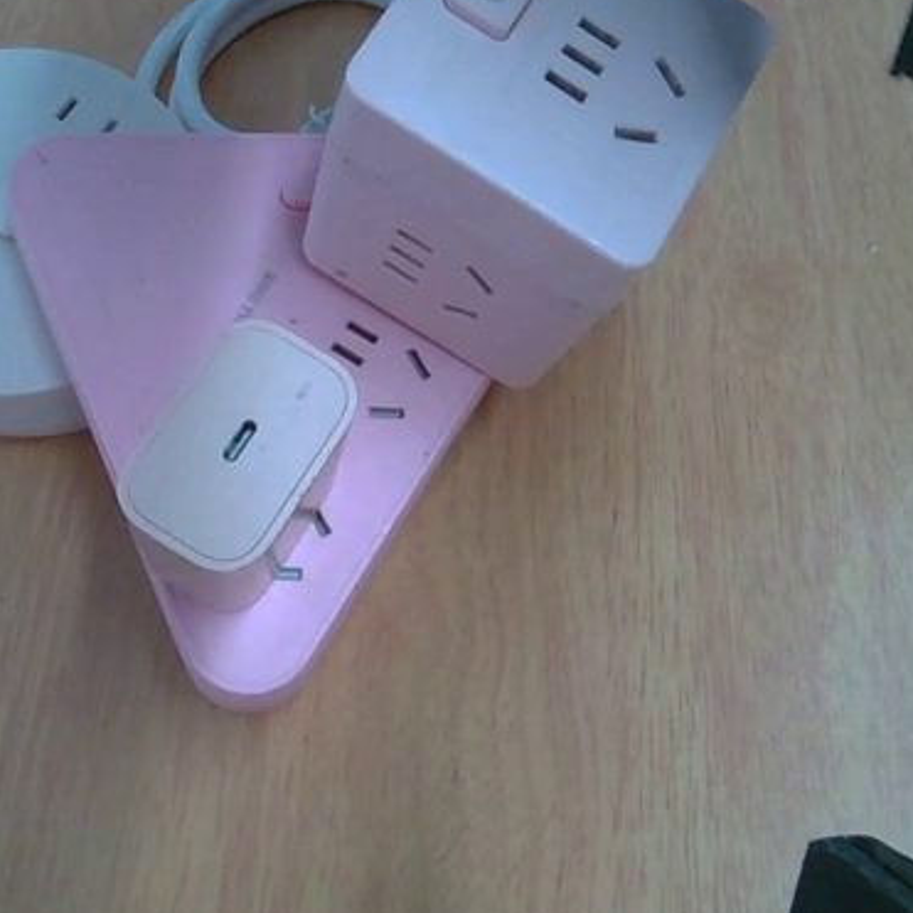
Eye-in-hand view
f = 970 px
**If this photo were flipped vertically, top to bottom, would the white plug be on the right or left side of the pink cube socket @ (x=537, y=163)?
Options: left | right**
left

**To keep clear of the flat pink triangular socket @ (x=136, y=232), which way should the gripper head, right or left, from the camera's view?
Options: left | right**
right

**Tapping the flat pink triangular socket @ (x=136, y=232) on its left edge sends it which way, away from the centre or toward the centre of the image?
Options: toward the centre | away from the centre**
toward the centre

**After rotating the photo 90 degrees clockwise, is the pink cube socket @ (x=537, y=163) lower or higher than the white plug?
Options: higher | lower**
lower

